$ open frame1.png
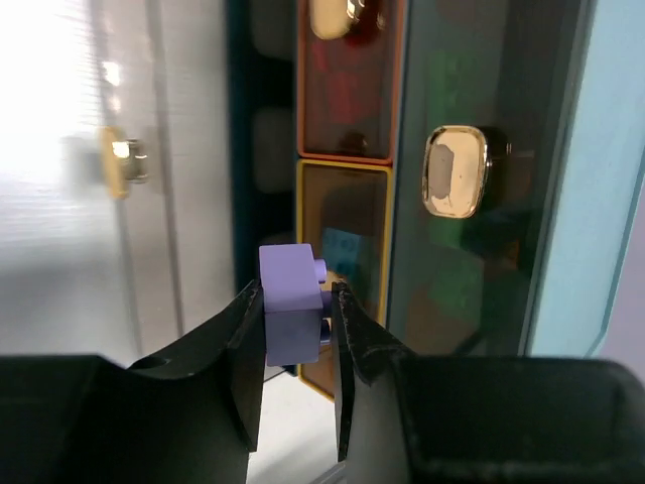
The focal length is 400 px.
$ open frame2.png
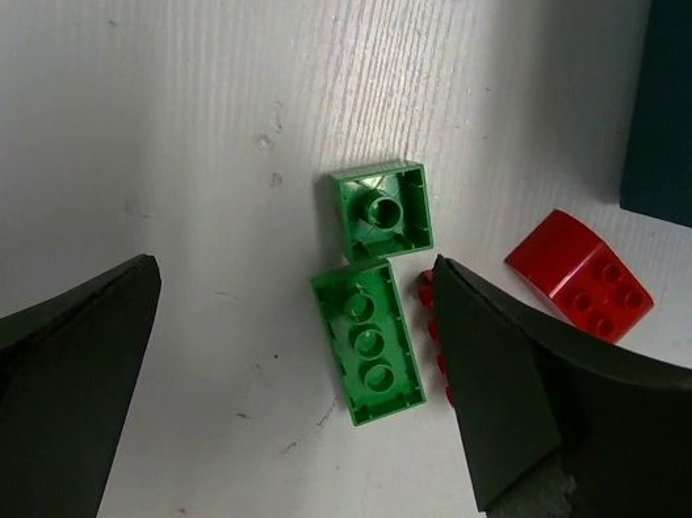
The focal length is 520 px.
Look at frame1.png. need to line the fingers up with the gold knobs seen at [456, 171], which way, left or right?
From what I can see, right.
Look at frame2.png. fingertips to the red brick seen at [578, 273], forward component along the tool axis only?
I'd say 2.9 centimetres.
